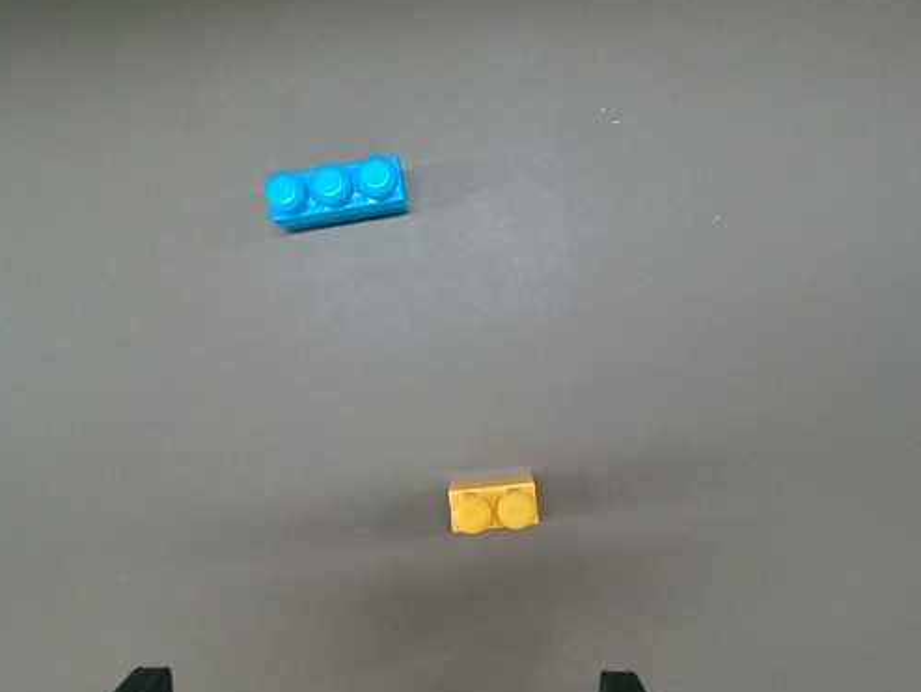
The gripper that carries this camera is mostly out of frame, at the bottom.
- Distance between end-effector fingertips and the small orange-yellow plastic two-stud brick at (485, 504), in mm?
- Approximately 346 millimetres.
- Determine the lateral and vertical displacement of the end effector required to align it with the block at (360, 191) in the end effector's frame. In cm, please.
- Left: 4.1 centimetres and up: 18.7 centimetres.
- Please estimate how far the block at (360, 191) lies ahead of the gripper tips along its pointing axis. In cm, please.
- Approximately 35.2 centimetres.
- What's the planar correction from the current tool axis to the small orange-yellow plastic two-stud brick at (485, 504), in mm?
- Right: 45 millimetres and down: 31 millimetres.
